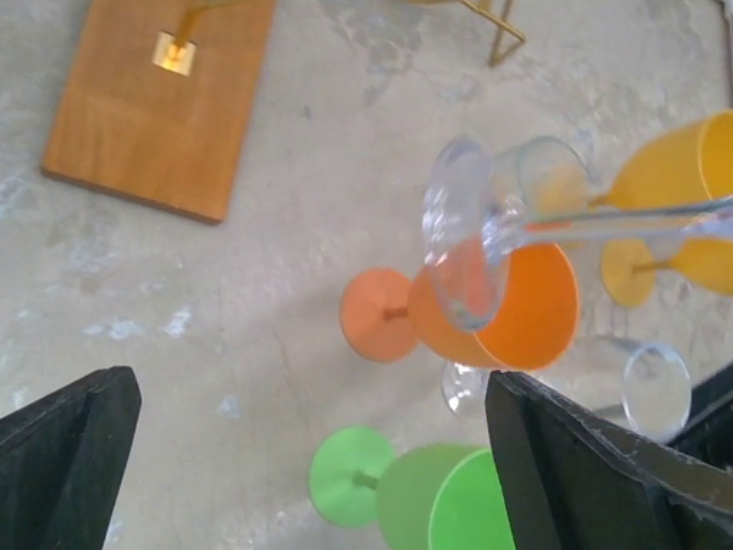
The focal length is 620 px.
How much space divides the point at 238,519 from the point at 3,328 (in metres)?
0.200

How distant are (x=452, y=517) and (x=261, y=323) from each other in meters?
0.194

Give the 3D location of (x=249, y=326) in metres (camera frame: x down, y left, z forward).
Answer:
(0.037, 0.085, 0.448)

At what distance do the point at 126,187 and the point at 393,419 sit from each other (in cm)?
26.5

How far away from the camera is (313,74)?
1.628ft

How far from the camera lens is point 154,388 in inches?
16.23

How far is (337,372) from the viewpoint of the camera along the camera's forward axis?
0.475 meters

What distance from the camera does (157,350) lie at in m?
0.416

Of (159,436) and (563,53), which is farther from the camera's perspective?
(563,53)

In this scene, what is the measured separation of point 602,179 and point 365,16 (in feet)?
0.946

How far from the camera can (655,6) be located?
0.706 m

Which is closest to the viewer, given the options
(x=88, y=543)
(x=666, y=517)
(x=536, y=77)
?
(x=666, y=517)

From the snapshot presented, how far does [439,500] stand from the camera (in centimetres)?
33.7

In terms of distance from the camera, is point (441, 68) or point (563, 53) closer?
point (441, 68)

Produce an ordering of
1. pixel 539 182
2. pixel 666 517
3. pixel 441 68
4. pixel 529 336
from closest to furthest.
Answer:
pixel 666 517
pixel 529 336
pixel 539 182
pixel 441 68

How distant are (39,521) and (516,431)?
0.087 meters

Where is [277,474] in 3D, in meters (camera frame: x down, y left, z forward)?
(0.144, 0.065, 0.444)

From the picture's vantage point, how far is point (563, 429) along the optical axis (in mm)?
102

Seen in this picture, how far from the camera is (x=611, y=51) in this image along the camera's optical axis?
66.2cm

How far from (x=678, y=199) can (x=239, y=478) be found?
1.228 ft

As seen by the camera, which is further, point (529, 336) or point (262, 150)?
point (262, 150)

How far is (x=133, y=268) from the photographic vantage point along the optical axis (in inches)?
16.34

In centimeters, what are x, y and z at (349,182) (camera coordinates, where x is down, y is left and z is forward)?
(-7.4, 1.4, 50.0)
